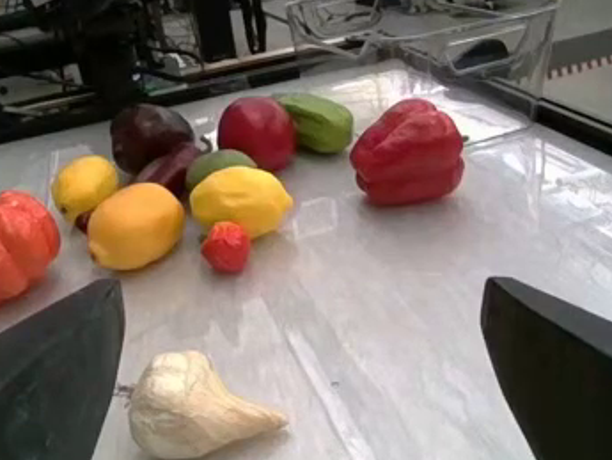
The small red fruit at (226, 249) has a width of 0.030 m.
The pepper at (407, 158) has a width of 0.078 m.
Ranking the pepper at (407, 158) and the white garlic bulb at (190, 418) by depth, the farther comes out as the pepper.
